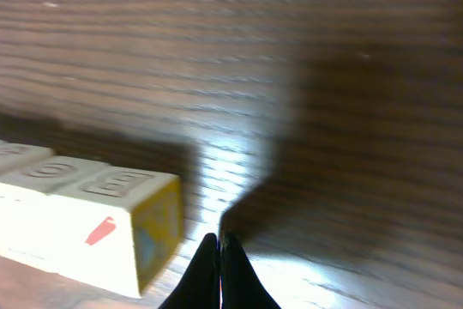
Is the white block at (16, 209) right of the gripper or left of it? Measured against the claw, the white block at (16, 209) lies left.
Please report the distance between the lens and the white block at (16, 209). The white block at (16, 209) lies at roughly 0.092 m from the camera.
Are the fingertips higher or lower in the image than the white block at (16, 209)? In the image, the fingertips appear lower than the white block at (16, 209).
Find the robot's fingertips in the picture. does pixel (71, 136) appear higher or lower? Pixel (71, 136) is higher in the picture.
